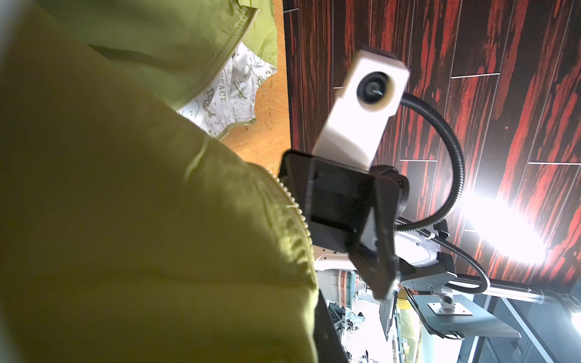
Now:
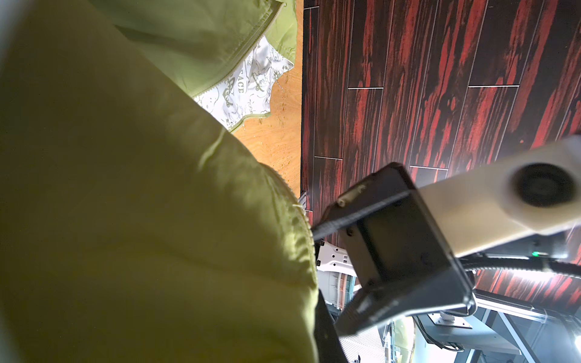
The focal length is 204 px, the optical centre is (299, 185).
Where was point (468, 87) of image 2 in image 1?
[451, 78]
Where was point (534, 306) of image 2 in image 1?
[530, 288]
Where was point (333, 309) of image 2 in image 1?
[336, 307]
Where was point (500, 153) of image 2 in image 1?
[486, 141]
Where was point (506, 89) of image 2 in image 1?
[487, 78]
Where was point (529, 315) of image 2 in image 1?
[527, 297]
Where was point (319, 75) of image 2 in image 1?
[304, 77]
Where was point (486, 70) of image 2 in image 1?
[466, 60]
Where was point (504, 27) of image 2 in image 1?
[481, 16]
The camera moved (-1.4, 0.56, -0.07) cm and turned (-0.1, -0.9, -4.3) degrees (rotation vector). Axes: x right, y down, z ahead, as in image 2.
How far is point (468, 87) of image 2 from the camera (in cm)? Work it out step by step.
Same point in image 1: (451, 78)
Lens distortion: small, but non-square pixels can throw off triangulation
Estimated depth ≈ 57.8 cm
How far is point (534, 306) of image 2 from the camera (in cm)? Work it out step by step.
Same point in image 1: (530, 288)
Lens distortion: small, but non-square pixels can throw off triangulation
Estimated depth ≈ 68.4 cm
